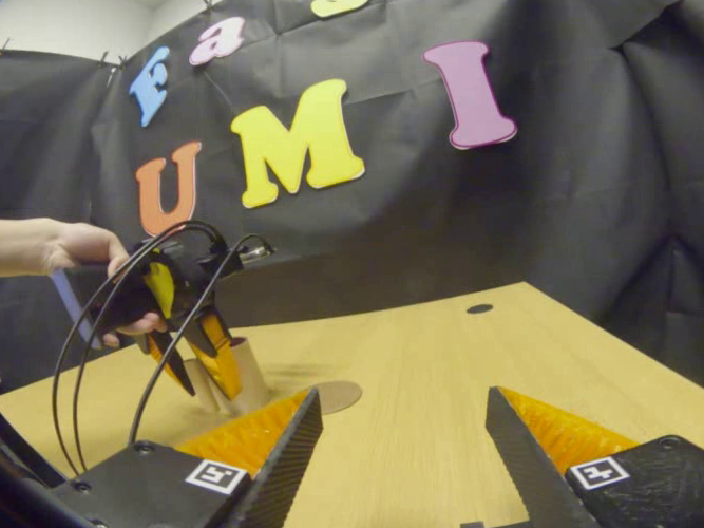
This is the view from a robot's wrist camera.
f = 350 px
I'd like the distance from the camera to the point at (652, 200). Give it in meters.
Somewhere near 0.544 m.
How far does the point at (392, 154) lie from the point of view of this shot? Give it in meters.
0.739 m, roughly.
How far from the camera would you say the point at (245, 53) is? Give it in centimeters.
The depth is 87.4 cm.
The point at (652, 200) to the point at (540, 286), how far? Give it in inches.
About 14.6 in apart.
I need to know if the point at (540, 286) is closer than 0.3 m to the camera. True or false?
False
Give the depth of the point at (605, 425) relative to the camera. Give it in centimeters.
It's 19.3 cm away.
